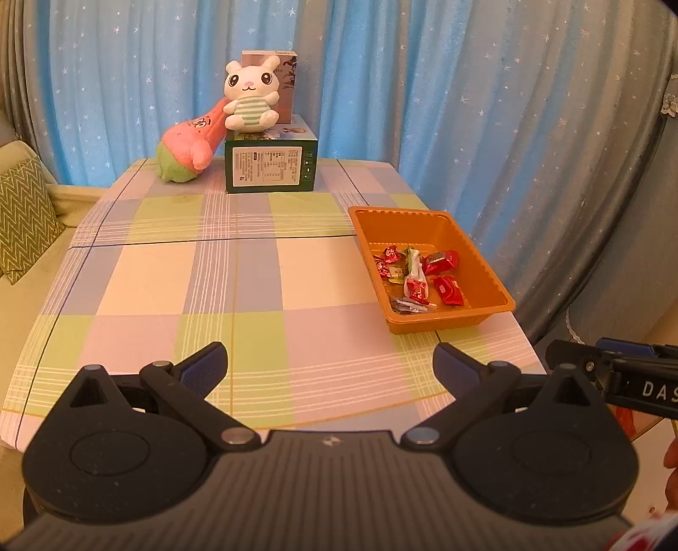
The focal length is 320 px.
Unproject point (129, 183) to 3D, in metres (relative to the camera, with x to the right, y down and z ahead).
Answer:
(-0.528, -0.223, 0.688)

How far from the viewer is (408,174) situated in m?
1.064

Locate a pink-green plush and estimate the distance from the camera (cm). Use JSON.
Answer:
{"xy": [191, 146], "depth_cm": 65.2}

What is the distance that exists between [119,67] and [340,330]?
1198 mm

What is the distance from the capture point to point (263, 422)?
321 millimetres

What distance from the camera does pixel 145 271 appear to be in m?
0.471

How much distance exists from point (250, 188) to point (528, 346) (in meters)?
0.653

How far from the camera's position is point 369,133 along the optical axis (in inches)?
38.37

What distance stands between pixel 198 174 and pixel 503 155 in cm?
99.4

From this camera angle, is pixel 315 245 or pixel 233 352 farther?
pixel 315 245

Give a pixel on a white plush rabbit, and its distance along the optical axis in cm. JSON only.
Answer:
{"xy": [251, 95], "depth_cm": 60.1}

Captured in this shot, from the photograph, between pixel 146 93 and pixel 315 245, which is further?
pixel 146 93

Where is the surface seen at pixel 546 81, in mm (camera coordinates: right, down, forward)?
(715, -619, 729)

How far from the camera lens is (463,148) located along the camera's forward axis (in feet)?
3.041

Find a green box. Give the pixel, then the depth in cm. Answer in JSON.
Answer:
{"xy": [271, 165], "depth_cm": 67.4}

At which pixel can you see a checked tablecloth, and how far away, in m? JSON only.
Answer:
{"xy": [170, 275], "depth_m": 0.473}

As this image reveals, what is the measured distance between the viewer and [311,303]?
474 millimetres

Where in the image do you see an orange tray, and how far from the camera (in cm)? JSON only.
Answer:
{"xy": [487, 273], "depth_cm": 47.9}

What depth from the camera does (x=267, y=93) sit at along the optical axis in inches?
24.02

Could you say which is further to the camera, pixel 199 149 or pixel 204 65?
pixel 204 65

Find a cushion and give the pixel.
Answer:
(26,212)

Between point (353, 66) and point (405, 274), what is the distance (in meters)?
0.721

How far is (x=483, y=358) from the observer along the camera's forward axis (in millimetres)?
422
